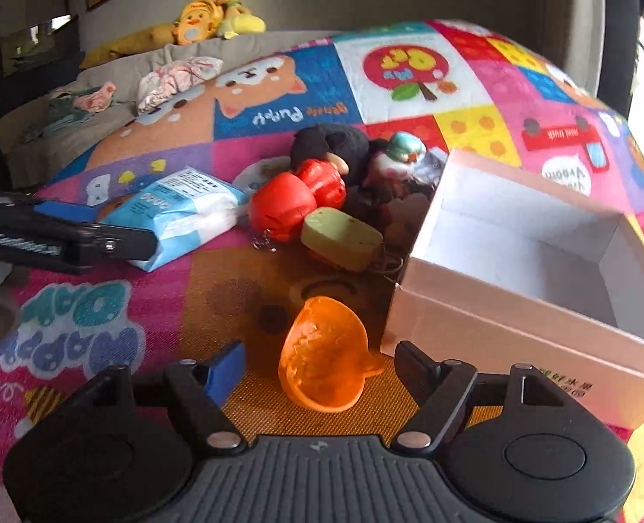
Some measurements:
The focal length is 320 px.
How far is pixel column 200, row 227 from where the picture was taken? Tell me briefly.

It's 24.0 centimeters away.

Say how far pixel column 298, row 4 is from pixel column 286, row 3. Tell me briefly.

5.5 centimeters

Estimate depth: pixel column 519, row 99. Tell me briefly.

The depth is 36.5 centimeters.

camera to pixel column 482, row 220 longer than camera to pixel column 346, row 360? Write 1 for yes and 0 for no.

1

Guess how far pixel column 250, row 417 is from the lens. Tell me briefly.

Somewhere near 14.6 centimeters.

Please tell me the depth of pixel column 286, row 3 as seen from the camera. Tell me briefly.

That's 103.5 centimeters.

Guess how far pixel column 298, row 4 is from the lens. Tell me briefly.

102.3 centimeters.

